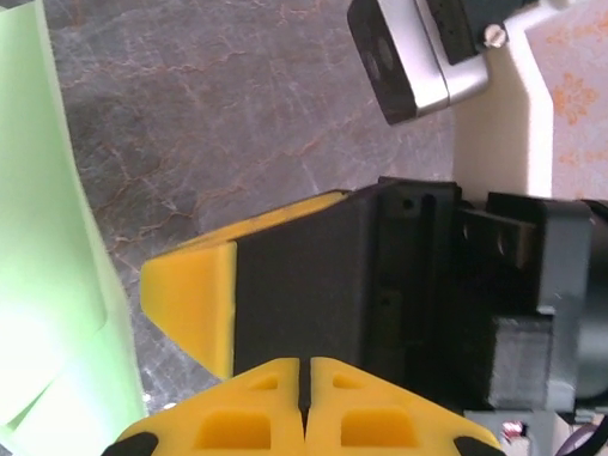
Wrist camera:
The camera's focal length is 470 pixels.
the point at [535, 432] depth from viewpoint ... 0.103 m.
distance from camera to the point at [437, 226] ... 0.120 m.
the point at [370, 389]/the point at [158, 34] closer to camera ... The point at [370, 389].
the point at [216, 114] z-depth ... 0.205 m.
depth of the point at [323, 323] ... 0.116 m.
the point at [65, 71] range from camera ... 0.157 m.
